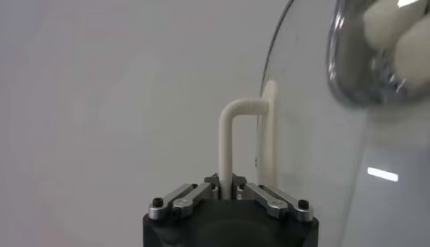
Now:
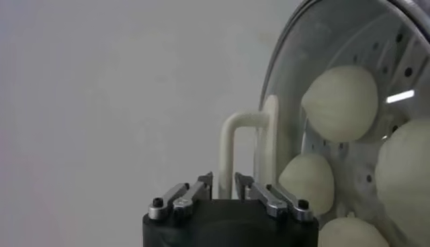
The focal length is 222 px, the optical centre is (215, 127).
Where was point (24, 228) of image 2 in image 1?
[109, 79]
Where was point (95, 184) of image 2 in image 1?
[167, 51]
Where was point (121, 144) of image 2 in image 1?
[192, 18]
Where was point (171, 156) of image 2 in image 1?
[236, 34]
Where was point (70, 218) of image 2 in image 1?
[145, 76]
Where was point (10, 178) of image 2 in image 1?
[97, 36]
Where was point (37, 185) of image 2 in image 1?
[118, 45]
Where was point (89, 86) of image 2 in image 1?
out of view
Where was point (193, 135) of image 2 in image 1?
[259, 17]
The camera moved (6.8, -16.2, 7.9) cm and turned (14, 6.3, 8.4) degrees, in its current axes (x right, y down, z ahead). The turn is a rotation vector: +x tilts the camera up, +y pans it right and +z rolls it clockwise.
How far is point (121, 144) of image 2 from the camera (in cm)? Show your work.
In image 1: (192, 18)
Lens distortion: small
With the camera's turn undone = (192, 18) rotated by (-14, -6.3, -8.4) degrees = (159, 83)
Shift in y = 83 - 144 = -61 px
Pixels from centre = 83 - 127 = -44 px
Depth = (focal length * move down - pixels from centre * move ahead) / shift = (222 * (-16.2) - (-44) * 7.9) / (-61) = (-3596.4 - (-347.6)) / (-61) = -3248.8 / (-61) = 53.3 cm
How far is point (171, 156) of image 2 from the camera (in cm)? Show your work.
In image 1: (236, 34)
Lens distortion: small
With the camera's turn undone = (236, 34) rotated by (-14, -6.3, -8.4) degrees = (202, 93)
Shift in y = 93 - 156 = -63 px
Pixels from centre = 93 - 127 = -34 px
Depth = (focal length * move down - pixels from centre * move ahead) / shift = (222 * (-16.2) - (-34) * 7.9) / (-63) = (-3596.4 - (-268.6)) / (-63) = -3327.8 / (-63) = 52.8 cm
